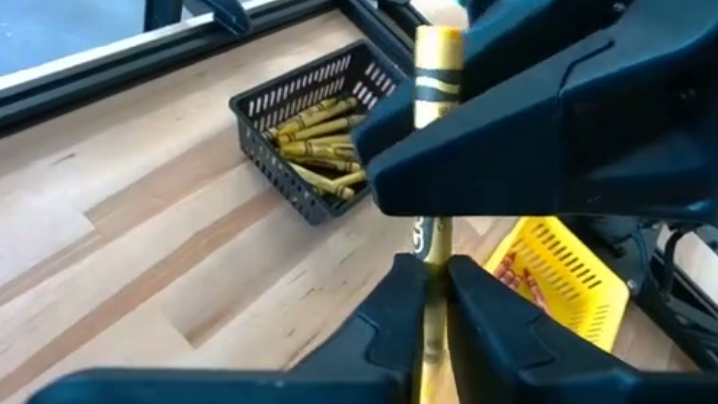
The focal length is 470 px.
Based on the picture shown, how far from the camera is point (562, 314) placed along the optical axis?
0.406 metres

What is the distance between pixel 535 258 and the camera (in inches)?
16.43

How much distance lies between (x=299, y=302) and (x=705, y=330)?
39.5cm

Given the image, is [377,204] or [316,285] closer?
[377,204]

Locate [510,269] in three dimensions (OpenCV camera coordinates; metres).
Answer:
(0.136, 0.060, 0.413)

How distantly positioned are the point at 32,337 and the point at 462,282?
0.275 meters

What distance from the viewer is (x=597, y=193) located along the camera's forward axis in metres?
0.091

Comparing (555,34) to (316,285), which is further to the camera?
(316,285)

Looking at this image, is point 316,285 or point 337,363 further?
point 316,285

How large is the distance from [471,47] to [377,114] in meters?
0.027

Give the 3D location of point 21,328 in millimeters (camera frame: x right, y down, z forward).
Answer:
(-183, 69, 270)

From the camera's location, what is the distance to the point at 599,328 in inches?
14.40

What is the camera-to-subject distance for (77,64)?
345mm

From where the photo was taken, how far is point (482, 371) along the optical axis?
72 mm

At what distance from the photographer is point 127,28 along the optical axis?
147.4 centimetres

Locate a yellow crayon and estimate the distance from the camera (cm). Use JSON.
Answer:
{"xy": [434, 69], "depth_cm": 8.8}

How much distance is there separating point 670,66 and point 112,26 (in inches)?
65.49

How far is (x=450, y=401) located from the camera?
0.339 m
